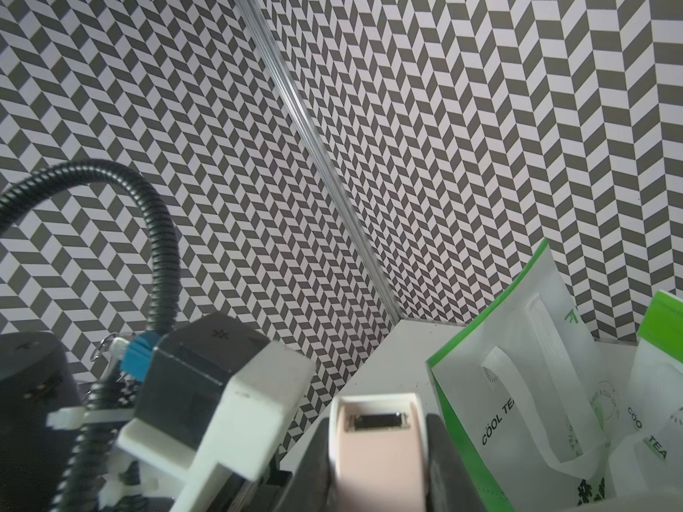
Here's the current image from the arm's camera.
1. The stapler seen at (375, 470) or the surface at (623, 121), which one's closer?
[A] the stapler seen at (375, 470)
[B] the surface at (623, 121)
A
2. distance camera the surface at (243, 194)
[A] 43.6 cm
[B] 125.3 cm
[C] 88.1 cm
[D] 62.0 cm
D
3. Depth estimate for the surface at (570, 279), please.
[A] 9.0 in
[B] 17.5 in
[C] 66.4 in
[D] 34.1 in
B
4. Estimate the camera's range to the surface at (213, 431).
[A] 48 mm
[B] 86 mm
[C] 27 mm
B
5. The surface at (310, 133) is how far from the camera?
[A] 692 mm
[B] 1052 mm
A
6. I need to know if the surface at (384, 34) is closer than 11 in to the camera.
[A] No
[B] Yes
A
